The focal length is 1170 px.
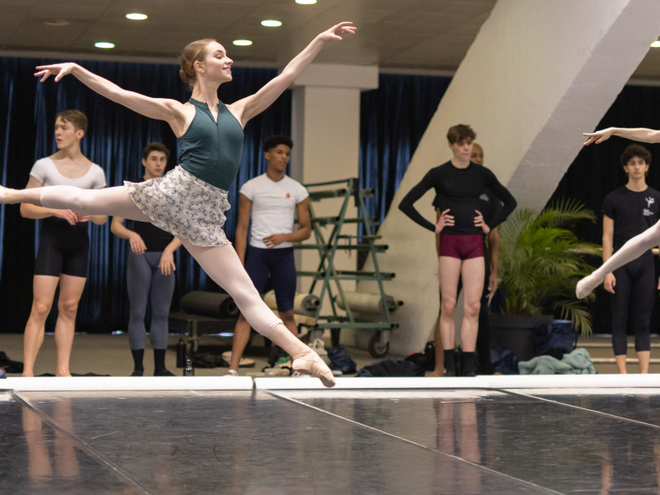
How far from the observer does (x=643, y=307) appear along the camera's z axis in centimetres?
696

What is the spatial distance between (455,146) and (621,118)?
25.9 feet

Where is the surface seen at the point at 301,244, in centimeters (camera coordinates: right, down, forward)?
(-30, -4, 1260)

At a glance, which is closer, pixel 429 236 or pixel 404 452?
pixel 404 452

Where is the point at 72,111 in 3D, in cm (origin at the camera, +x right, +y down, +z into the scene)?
(-128, -68, 592)

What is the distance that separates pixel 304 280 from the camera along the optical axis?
1271 centimetres

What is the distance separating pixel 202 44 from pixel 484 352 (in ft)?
13.2

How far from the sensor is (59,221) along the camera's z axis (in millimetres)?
6165

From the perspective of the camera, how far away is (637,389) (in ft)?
18.2

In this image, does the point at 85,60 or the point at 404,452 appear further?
the point at 85,60

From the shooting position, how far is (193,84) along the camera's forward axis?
4.34 m

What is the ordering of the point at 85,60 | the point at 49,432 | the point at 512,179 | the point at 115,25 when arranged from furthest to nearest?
the point at 85,60 → the point at 115,25 → the point at 512,179 → the point at 49,432

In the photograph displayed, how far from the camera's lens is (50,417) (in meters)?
4.33

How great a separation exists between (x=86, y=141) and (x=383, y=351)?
16.7ft

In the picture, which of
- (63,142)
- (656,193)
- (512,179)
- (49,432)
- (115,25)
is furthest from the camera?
(115,25)

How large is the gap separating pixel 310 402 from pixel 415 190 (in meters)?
2.71

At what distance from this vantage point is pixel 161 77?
13612mm

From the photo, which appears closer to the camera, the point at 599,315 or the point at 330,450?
the point at 330,450

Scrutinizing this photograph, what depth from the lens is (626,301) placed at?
698 centimetres

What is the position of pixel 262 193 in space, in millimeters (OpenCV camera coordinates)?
(-432, -344, 7551)

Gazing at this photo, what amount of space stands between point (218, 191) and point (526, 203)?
4.93 m

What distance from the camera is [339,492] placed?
308cm

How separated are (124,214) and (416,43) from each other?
802 cm
